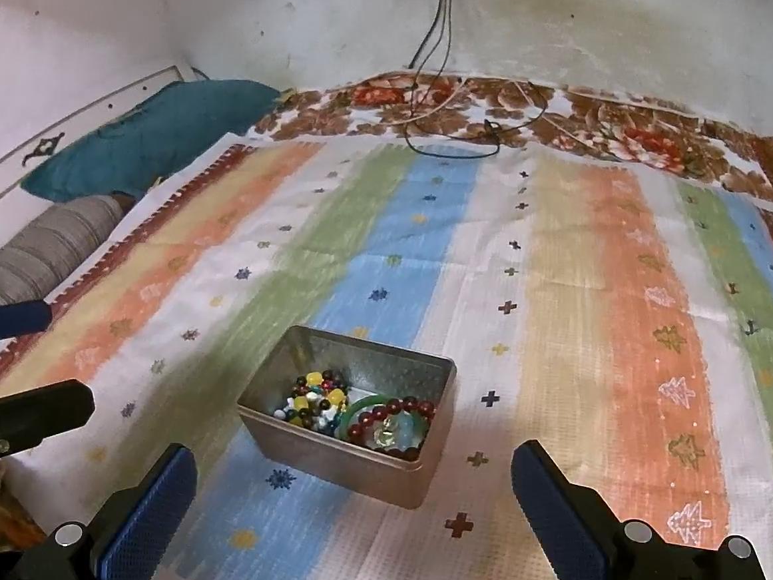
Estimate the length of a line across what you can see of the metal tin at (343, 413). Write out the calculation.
True size ≈ 11.0 cm
Endpoints: (324, 478), (366, 340)
Size in pixels = √((366 − 324)² + (478 − 340)²) = 144 px
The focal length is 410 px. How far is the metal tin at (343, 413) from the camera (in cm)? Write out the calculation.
Distance from the camera = focal length × true size / size in pixels = 410 × 11.0 / 144 = 31.3 cm
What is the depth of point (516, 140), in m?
0.714
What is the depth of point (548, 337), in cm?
36.7
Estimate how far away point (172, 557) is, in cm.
25.1
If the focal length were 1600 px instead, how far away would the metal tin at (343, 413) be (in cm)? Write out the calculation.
Distance from the camera = focal length × true size / size in pixels = 1600 × 11.0 / 144 = 122.2 cm
